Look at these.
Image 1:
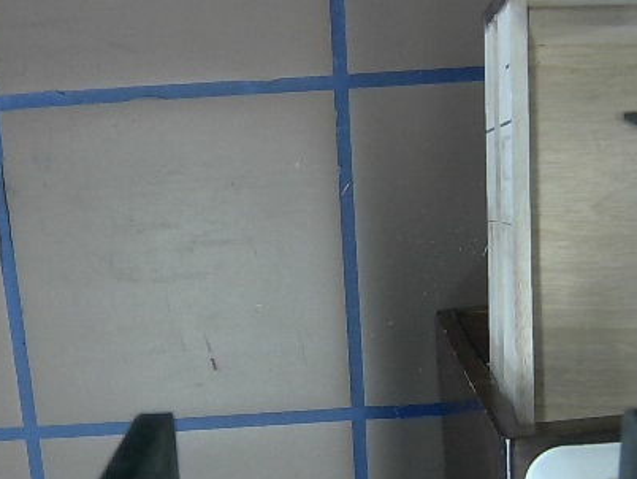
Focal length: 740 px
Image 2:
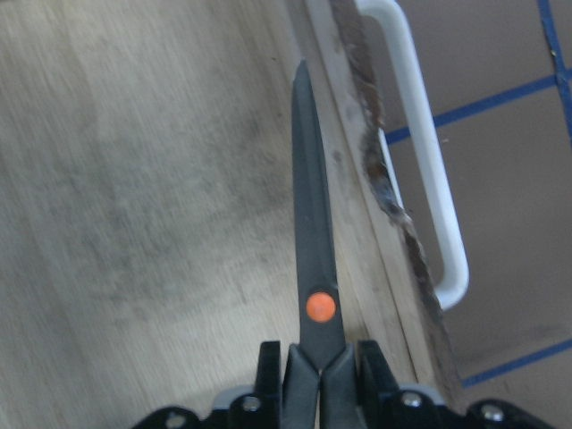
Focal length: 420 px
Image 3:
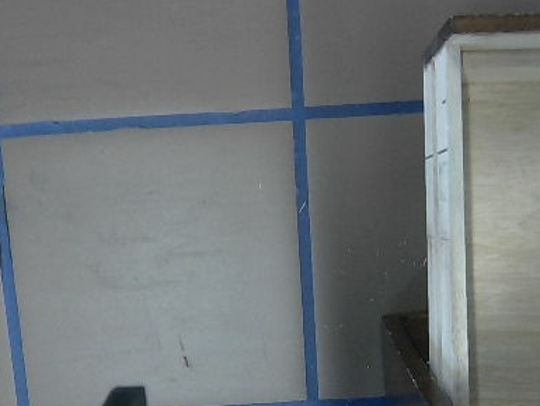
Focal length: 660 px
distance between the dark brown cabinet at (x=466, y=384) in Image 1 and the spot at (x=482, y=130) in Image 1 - 18.8 centimetres
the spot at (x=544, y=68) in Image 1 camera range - 38.7 centimetres
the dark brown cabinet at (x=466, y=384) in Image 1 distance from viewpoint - 39.7 centimetres
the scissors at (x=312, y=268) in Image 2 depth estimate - 14.4 centimetres
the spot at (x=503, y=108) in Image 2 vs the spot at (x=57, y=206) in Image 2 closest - the spot at (x=57, y=206) in Image 2
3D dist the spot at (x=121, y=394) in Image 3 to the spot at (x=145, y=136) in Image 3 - 39.4 centimetres
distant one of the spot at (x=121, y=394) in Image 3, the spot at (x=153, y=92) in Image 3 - the spot at (x=153, y=92) in Image 3
